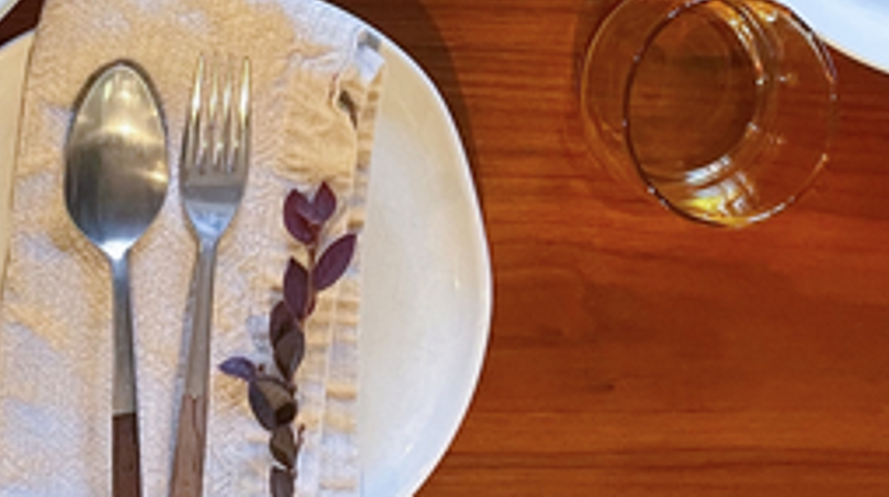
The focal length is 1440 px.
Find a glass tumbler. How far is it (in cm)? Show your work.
Position in the image: (708, 99)
Endpoints: (596, 29), (820, 169)
Size in the image = √((820 - 596)² + (169 - 29)²) = 264 px
Physical size ≈ 8.0 cm
Distance = focal length × physical size / size in the image = 1440 × 8.0 / 264 = 43.6 cm
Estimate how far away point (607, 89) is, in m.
0.427
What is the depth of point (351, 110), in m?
0.395
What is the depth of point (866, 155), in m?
0.439
